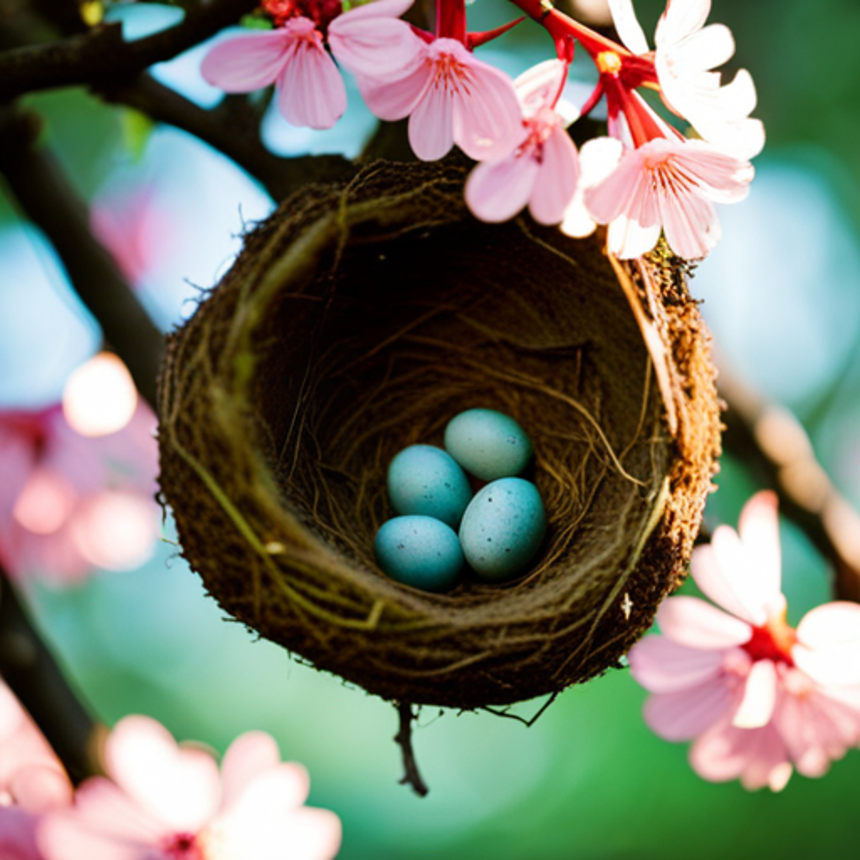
the cherry blossom flower near (665, 195) width estimate: 1.4 inches
the blue speckled egg near (503, 528) - width: 0.9 inches
farther one between the cherry blossom flower near (665, 195) and the blue speckled egg near (503, 528): the blue speckled egg
